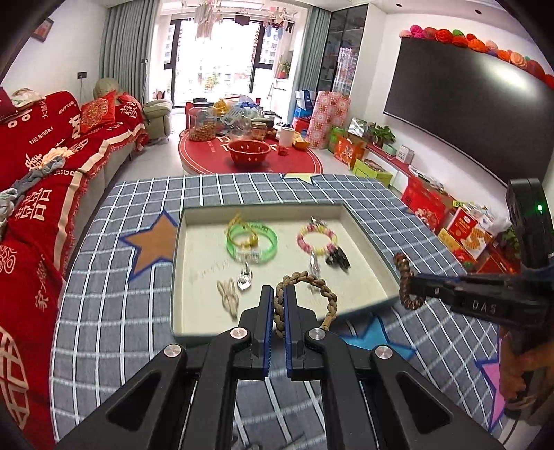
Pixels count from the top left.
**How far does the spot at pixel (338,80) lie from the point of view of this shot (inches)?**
Roughly 88.5 inches.

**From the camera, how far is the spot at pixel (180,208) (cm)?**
Roughly 36.6 centimetres.

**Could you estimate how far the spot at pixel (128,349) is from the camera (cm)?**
Roughly 16.9 centimetres.

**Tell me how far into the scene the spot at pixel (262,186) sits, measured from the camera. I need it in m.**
Roughly 0.468 metres.

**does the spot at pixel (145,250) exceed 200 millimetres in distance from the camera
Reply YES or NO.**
YES.

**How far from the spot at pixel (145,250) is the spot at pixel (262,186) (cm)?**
Roughly 28.5 centimetres.

